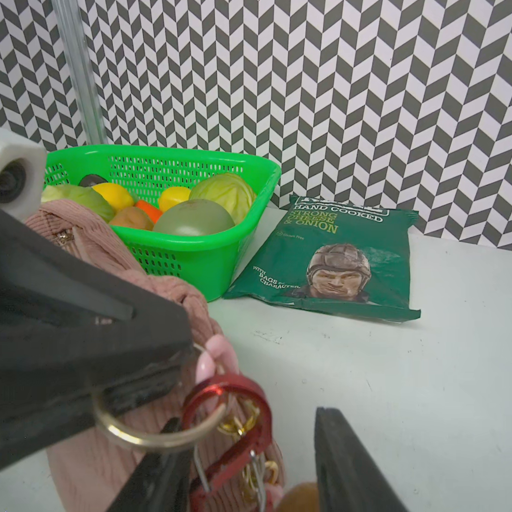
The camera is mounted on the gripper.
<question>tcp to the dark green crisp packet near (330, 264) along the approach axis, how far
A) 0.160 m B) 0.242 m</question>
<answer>B</answer>
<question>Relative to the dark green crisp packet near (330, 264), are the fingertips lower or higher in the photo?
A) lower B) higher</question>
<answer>A</answer>
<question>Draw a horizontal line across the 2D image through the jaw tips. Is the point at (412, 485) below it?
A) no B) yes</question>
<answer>B</answer>
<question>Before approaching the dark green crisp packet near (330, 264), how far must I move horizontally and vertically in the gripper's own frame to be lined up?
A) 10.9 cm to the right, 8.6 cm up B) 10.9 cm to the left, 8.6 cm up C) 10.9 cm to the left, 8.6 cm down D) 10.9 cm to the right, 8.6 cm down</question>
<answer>D</answer>
